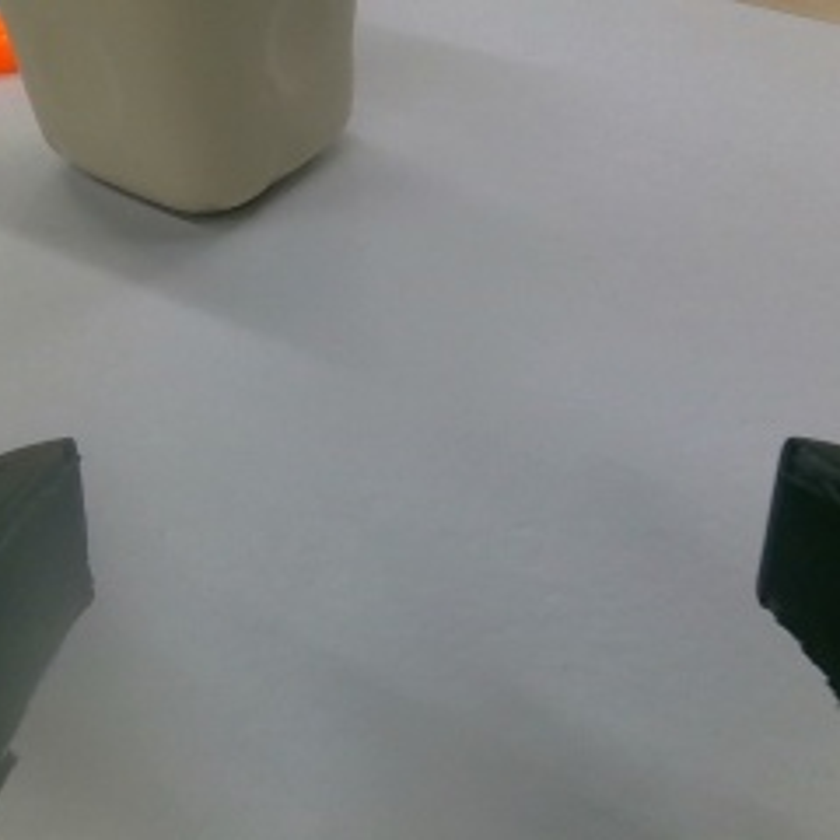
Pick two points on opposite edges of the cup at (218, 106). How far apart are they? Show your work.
Physical size ≈ 9.3 cm
Endpoints: (33, 106), (348, 106)
Size in the image = 348 - 33 = 315 px
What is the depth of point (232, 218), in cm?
22.9
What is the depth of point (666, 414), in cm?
17.8
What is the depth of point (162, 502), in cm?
16.0
